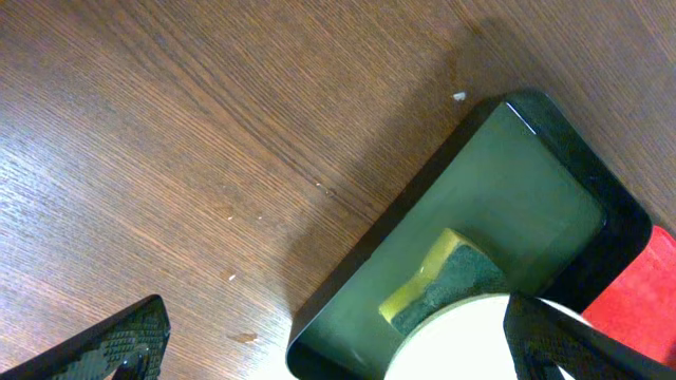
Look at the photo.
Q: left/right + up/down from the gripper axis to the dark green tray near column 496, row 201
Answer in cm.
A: Shift 13.3 cm right and 6.2 cm down.
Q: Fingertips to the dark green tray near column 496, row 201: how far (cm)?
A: Looks like 23.6 cm.
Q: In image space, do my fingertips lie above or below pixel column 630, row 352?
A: The fingertips appear above pixel column 630, row 352 in the photo.
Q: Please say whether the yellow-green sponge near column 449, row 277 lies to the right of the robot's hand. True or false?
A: true
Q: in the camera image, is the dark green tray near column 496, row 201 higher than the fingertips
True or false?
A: True.
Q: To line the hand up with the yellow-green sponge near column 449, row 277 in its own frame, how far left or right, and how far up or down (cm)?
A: Go 8.9 cm right and 11.2 cm down.
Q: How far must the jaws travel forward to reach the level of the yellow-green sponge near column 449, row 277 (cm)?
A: Approx. 14.7 cm.
